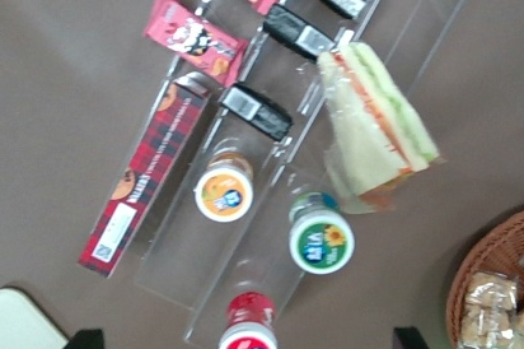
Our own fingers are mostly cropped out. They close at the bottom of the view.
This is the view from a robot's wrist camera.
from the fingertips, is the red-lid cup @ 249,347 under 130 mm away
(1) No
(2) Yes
1

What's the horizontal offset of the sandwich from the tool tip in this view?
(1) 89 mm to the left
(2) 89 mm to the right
2

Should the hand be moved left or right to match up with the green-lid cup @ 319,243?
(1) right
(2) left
1

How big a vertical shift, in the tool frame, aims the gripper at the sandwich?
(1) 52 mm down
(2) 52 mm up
2

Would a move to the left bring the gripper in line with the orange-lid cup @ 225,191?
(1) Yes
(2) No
1

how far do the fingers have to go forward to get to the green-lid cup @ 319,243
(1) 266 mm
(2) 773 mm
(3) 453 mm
1

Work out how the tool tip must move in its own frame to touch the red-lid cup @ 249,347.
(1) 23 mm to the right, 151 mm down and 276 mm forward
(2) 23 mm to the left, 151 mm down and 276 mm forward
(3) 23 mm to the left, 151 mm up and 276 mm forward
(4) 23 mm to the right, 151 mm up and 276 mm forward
2

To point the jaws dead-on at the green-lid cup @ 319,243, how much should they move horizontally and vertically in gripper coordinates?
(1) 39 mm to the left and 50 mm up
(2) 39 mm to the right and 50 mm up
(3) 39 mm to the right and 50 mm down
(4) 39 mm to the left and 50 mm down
3

